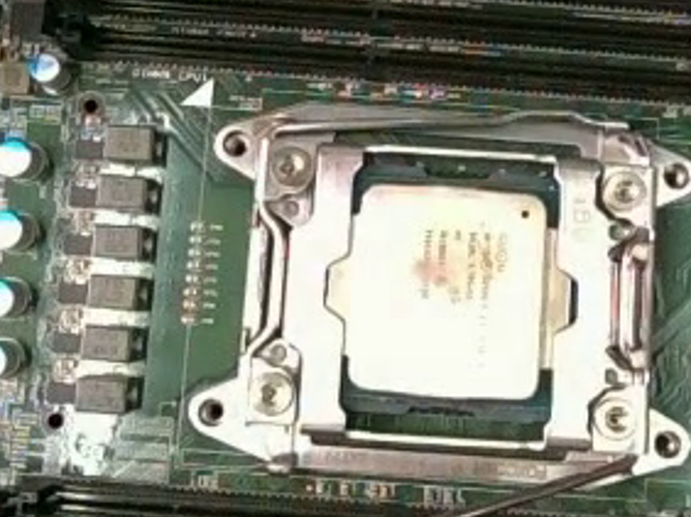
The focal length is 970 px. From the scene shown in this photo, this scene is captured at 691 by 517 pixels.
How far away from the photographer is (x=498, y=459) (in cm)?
20.0

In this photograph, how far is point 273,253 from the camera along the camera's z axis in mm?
202

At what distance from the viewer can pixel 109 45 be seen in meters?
0.207

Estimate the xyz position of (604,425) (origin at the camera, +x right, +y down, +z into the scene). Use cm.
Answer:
(5.2, 3.3, 19.5)

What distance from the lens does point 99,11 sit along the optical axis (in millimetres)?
206

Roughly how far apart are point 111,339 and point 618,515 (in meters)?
0.109

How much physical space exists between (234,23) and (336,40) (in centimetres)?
2.2

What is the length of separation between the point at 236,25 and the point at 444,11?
45mm

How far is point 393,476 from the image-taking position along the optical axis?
0.202m

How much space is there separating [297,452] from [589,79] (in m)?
0.099

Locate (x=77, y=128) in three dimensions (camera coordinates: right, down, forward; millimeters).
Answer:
(-57, -28, 209)

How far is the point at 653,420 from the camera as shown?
0.200 metres

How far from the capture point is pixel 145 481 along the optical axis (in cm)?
20.5

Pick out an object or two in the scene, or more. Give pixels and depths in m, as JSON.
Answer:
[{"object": "cpu cover", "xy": [297, 309], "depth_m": 0.199}]

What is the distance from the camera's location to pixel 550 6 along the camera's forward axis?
0.676ft
